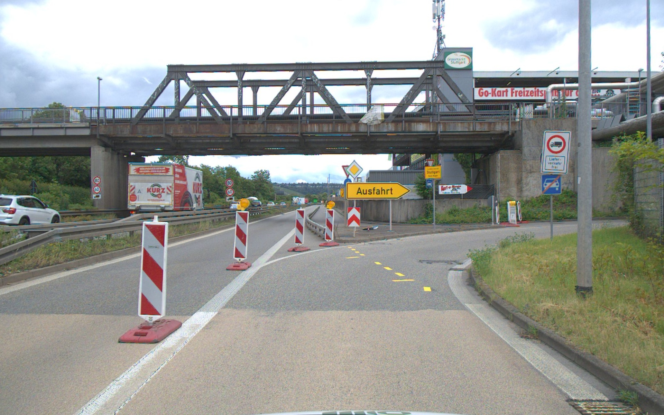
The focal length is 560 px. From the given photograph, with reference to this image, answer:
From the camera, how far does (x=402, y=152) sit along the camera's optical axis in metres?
47.8

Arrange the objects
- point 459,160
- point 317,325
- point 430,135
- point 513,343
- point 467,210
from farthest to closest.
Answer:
point 459,160, point 430,135, point 467,210, point 317,325, point 513,343

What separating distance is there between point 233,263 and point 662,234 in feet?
34.8

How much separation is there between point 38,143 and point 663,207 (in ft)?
140

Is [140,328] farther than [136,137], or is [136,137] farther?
[136,137]

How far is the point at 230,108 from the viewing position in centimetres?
4322

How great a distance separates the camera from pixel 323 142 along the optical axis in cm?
4293

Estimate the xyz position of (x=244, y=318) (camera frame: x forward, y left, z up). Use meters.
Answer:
(7.53, 1.26, -1.47)

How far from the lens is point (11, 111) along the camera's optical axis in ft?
138

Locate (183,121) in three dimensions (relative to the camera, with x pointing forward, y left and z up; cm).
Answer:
(4645, 1282, 652)

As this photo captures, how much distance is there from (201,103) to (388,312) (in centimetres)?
3838

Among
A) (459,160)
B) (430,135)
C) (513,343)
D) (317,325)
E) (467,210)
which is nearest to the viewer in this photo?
(513,343)

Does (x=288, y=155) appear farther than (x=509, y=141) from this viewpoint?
Yes

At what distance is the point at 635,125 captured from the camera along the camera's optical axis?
3347 cm

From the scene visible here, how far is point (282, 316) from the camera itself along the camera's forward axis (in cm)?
762

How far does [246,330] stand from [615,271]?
675 centimetres

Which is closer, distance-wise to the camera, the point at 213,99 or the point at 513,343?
the point at 513,343

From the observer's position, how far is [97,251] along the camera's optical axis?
14.3 m

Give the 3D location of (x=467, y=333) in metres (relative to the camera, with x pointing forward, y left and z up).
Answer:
(6.71, -1.56, -1.48)

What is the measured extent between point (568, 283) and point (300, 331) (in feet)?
14.1

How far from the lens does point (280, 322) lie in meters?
7.18

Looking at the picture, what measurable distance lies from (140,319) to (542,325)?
508 centimetres

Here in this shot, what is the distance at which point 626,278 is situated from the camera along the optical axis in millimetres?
8941
